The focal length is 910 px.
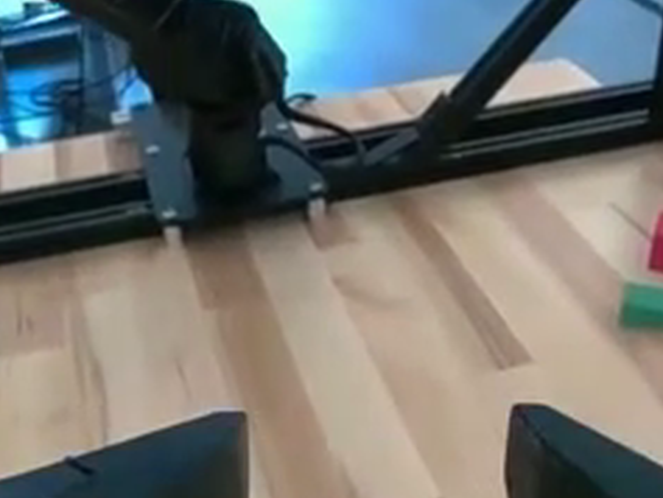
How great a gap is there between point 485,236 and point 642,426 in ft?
0.65

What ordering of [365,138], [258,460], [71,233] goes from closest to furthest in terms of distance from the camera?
[258,460] < [71,233] < [365,138]

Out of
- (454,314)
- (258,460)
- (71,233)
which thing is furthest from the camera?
(71,233)

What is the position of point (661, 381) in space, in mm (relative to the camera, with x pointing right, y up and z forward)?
(185, -75, 514)

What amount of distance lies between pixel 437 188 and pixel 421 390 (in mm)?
232

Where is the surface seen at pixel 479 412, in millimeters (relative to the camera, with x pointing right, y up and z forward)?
(80, -90, 496)

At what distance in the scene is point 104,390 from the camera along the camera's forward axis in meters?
0.52

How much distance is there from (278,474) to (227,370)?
0.09m

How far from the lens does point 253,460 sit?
0.47 meters

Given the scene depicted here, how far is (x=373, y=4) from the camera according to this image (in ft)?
11.11

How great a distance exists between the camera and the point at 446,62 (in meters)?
2.90

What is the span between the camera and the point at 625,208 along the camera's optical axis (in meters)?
0.67

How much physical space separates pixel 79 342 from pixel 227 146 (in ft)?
0.58

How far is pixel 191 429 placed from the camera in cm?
9.7

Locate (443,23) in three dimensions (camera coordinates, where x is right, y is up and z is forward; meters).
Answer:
(0.381, 0.774, 3.184)

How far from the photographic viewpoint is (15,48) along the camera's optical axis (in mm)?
2727

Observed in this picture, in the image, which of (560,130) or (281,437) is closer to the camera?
(281,437)

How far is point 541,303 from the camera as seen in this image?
57.9 cm

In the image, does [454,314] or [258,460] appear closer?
[258,460]

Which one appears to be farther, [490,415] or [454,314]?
[454,314]

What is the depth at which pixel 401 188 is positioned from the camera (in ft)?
2.32

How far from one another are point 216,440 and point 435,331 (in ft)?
1.55

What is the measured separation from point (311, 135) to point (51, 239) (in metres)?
0.22
